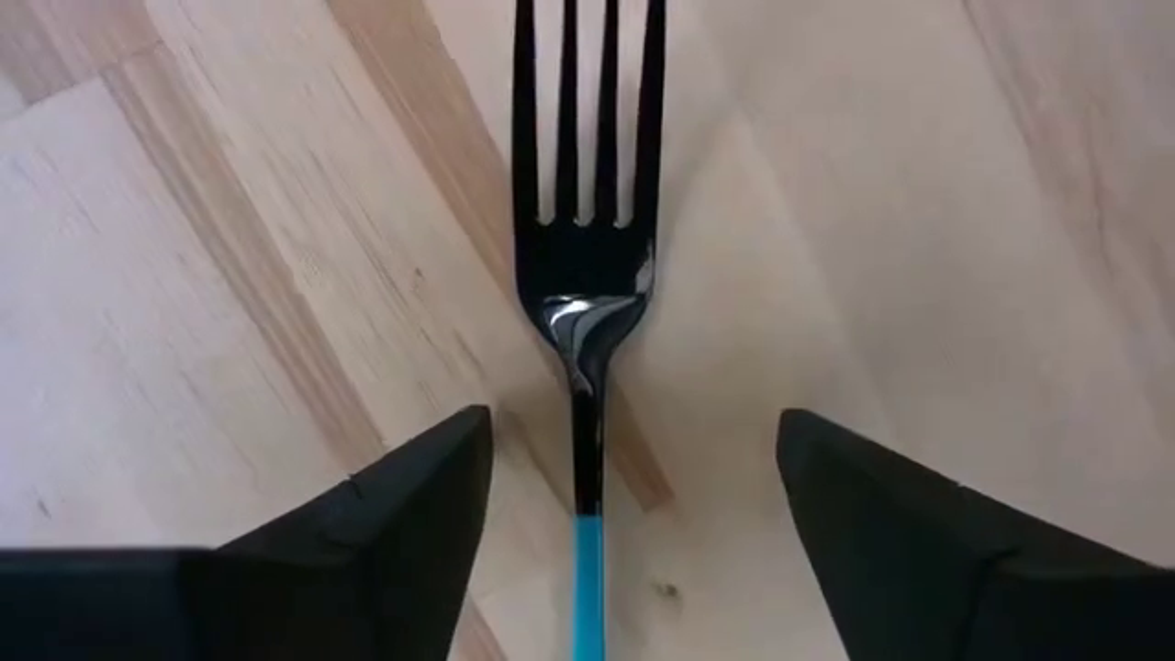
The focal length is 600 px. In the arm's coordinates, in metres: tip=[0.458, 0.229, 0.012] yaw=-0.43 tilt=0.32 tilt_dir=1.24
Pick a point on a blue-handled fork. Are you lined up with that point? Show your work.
Blue-handled fork: pixel (586, 349)
Going straight down, the gripper lands at: (645, 434)
Error right in the image ≈ -0.011 m
Error up in the image ≈ 0.017 m
Image right, in the arm's axes = (cos(yaw), sin(yaw)) = (cos(-0.43), sin(-0.43)) = (0.909, -0.417)
Image up, in the arm's axes = (-sin(yaw), cos(yaw)) = (0.417, 0.909)
Move = error right × image right + error up × image up = -0.011 × (0.909, -0.417) + 0.017 × (0.417, 0.909) = (-0.003, 0.020) m
New position = tip + move = (0.458, 0.229) + (-0.003, 0.020) = (0.455, 0.249) m
Distance to move = √((-0.003)² + 0.020²) = 0.02022 m
Lined up (within 0.02 m)? 0.02022 ≥ 0.02, so no
